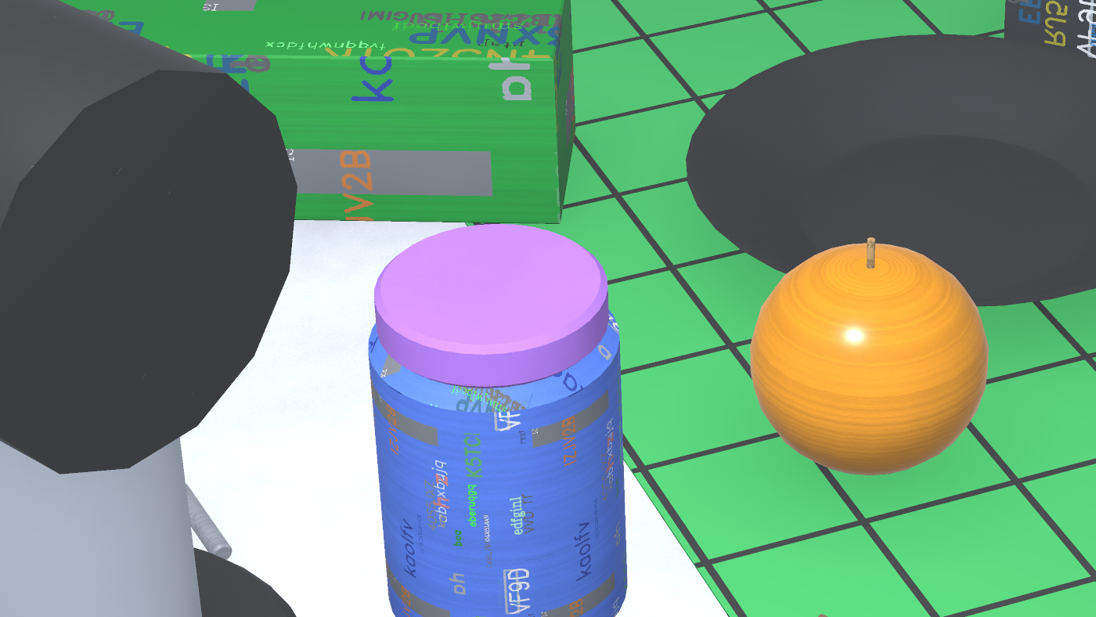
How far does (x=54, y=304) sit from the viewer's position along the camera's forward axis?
0.790m

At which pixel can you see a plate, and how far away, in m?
(913,160), 1.208 m

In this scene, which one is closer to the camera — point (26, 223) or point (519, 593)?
point (26, 223)

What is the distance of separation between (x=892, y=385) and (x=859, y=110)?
0.239 m

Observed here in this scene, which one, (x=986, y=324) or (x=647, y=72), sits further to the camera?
(x=647, y=72)

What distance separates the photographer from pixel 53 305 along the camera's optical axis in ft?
2.591

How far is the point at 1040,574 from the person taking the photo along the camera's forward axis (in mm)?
1008

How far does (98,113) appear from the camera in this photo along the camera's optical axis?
778mm

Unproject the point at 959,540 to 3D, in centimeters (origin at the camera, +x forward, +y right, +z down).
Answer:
(102.4, 12.9, 7.3)

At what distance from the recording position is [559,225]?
1188 millimetres

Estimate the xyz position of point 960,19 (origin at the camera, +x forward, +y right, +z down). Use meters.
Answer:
(1.306, 0.165, -0.116)

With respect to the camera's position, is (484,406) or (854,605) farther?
(854,605)

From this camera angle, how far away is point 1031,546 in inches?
40.15

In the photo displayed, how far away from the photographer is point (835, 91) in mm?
1230

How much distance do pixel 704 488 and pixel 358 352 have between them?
14.4 cm

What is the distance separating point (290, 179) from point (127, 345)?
0.206 feet

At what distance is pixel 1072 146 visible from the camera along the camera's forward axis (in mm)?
1206

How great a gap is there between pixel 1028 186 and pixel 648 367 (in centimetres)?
17.5
